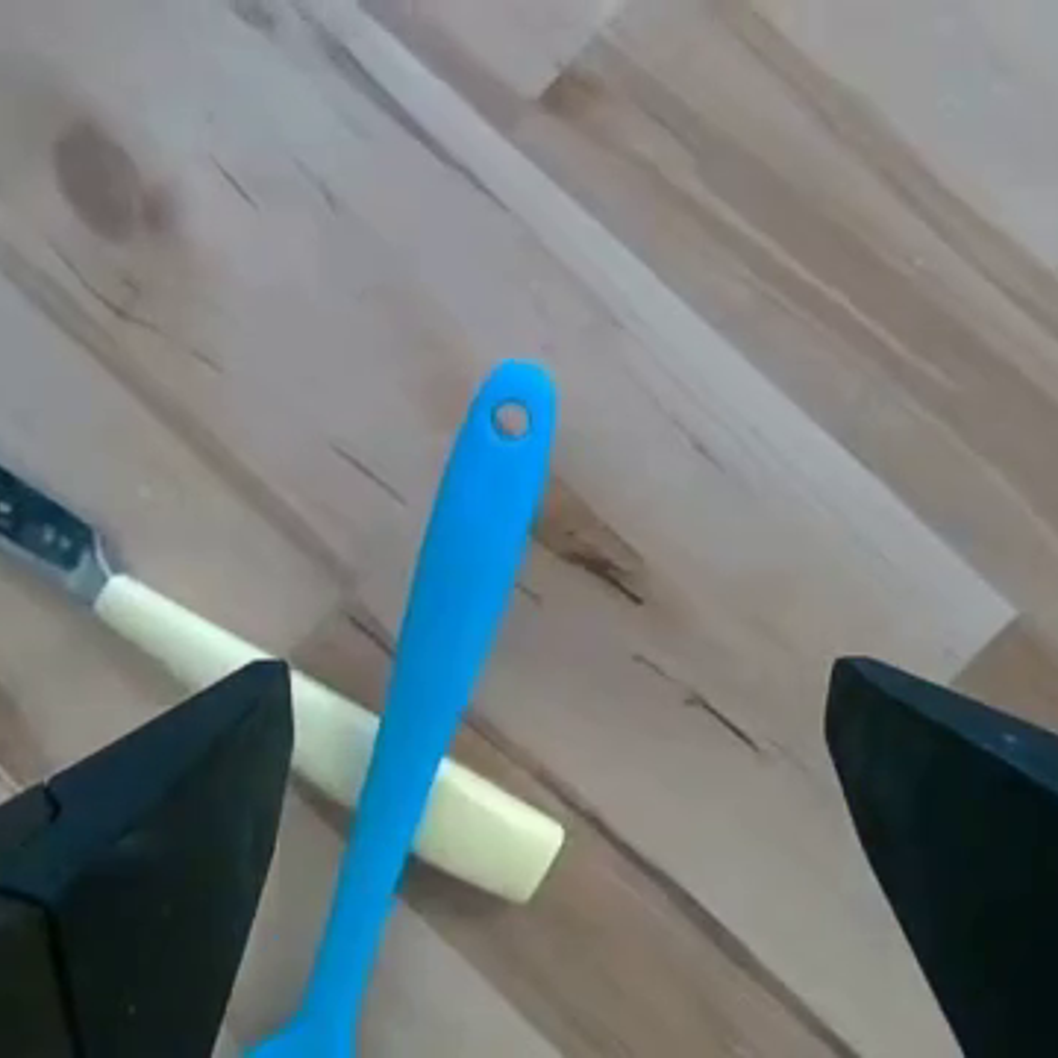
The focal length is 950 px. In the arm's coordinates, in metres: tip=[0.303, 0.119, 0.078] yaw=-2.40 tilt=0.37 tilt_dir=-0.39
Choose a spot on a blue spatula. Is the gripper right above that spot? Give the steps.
Blue spatula: at (439, 633)
Where the gripper would land: (605, 609)
Gap right in the image ≈ -0.029 m
Gap up in the image ≈ -0.002 m
Image right, in the arm's axes = (cos(yaw), sin(yaw)) = (cos(-2.40), sin(-2.40)) = (-0.737, -0.675)
Image up, in the arm's axes = (-sin(yaw), cos(yaw)) = (0.675, -0.737)
Move = gap right × image right + gap up × image up = -0.029 × (-0.737, -0.675) + (-0.002) × (0.675, -0.737) = (0.020, 0.021) m
Goal = tip + move = (0.303, 0.119) + (0.020, 0.021) = (0.323, 0.140) m
Length of the move = √(0.020² + 0.021²) = 0.029 m
Lined up (within 0.02 m)? 0.029 ≥ 0.02, so no
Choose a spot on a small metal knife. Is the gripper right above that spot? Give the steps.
Small metal knife: at (42, 530)
Where the gripper would land: (605, 609)
Gap right in the image ≈ -0.122 m
Gap up in the image ≈ 0.017 m
Image right, in the arm's axes = (cos(yaw), sin(yaw)) = (cos(-2.40), sin(-2.40)) = (-0.737, -0.675)
Image up, in the arm's axes = (-sin(yaw), cos(yaw)) = (0.675, -0.737)
Move = gap right × image right + gap up × image up = -0.122 × (-0.737, -0.675) + 0.017 × (0.675, -0.737) = (0.101, 0.070) m
Goal = tip + move = (0.303, 0.119) + (0.101, 0.070) = (0.404, 0.189) m
Length of the move = √(0.101² + 0.070²) = 0.123 m
Lined up (within 0.02 m)? 0.123 ≥ 0.02, so no
